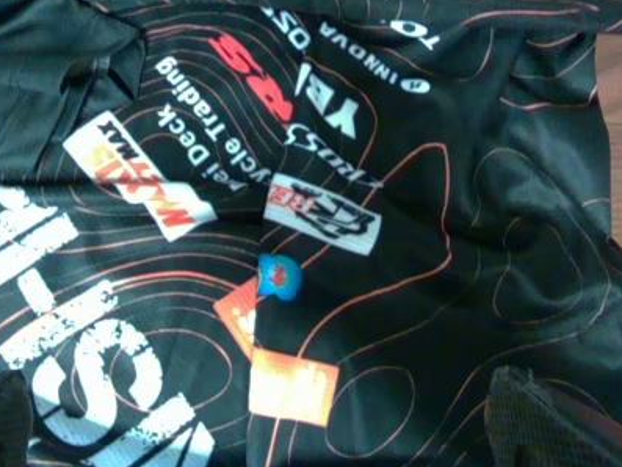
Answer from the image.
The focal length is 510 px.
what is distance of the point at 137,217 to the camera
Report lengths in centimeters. About 21.4 centimeters from the camera.
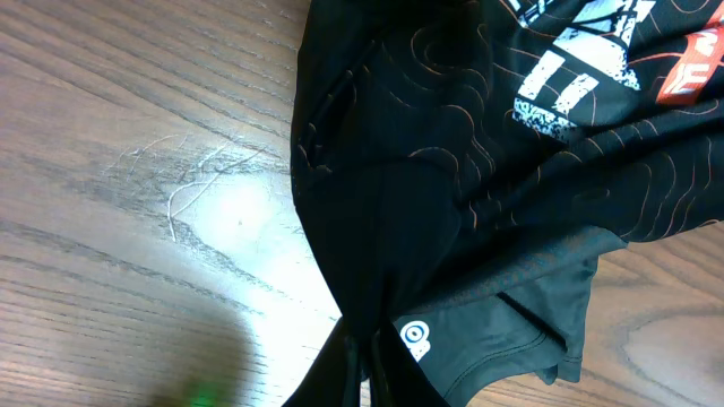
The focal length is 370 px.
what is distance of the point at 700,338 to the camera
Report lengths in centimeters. About 25.4 centimeters from the camera.
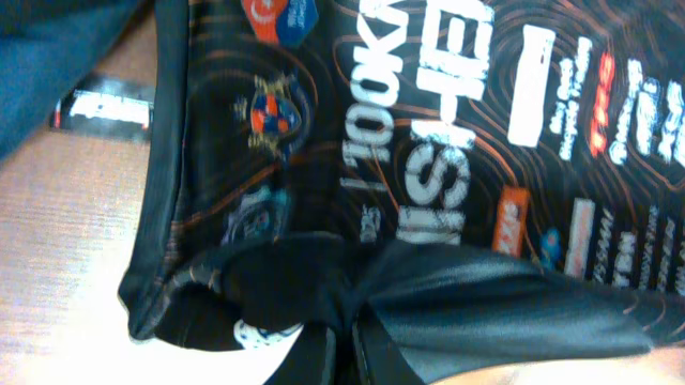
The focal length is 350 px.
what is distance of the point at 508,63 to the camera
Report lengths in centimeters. About 24.6 centimeters from the camera.
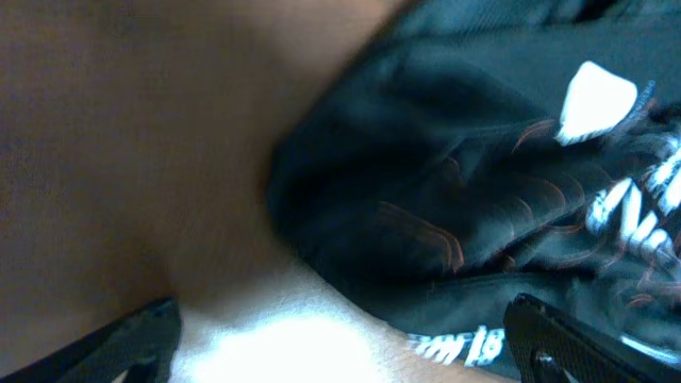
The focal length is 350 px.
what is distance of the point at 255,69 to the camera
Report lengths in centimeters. About 10.3 centimeters from the camera.
